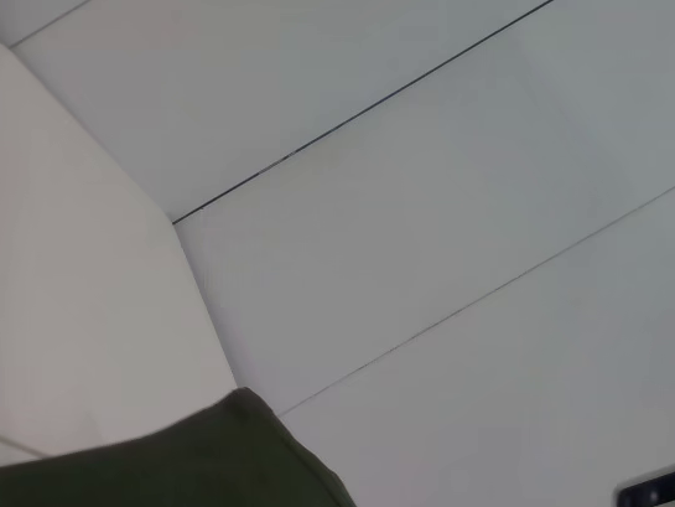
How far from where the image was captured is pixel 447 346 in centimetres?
98.3

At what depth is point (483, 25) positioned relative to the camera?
117.9 cm

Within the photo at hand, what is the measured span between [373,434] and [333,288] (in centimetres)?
22.3

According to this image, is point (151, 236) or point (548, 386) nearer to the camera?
point (548, 386)

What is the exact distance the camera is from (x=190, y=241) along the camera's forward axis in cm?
120.4

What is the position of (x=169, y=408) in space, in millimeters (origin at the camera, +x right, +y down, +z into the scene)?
(-169, 155, 758)

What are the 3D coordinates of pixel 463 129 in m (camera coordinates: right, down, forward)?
(0.188, -0.185, 1.127)

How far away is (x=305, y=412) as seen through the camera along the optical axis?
1009 millimetres

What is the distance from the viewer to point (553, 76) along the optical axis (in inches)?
43.98

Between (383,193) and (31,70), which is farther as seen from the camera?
(383,193)

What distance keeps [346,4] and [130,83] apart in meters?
0.310

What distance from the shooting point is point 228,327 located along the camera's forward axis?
111.0cm

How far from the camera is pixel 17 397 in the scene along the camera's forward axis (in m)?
0.507

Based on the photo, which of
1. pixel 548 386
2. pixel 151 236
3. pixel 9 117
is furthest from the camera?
pixel 151 236

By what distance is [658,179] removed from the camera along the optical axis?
997 millimetres

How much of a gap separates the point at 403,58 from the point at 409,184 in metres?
0.198

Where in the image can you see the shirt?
[149, 490]

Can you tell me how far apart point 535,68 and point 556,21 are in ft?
0.290
